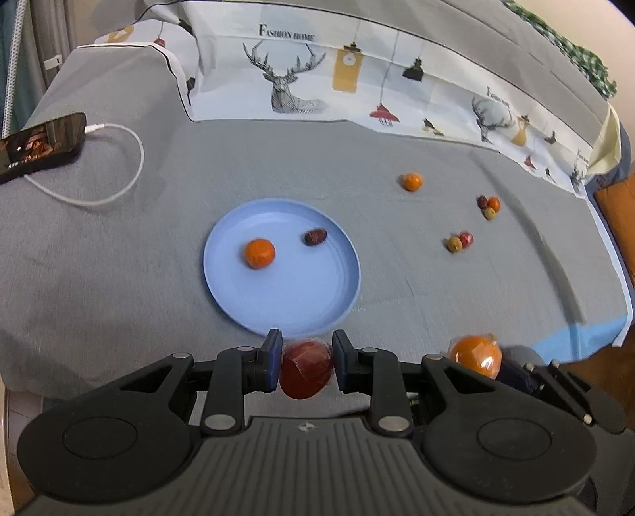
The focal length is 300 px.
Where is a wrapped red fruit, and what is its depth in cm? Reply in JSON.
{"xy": [306, 370], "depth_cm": 12.8}
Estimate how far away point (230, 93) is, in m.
0.54
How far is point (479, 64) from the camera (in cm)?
55.2
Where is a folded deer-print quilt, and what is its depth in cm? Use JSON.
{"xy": [357, 79], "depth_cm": 60.4}
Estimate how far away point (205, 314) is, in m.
0.32
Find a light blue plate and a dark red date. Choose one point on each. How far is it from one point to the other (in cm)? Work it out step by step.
Light blue plate: at (318, 314), depth: about 36.1 cm
Dark red date: at (316, 237), depth: about 40.1 cm
Difference across the image: about 9.8 cm
Depth difference = 40.1 - 36.1 = 4.0 cm
Total distance = sqrt(difference across the image^2 + depth difference^2) = sqrt(9.8^2 + 4.0^2) = 10.6 cm
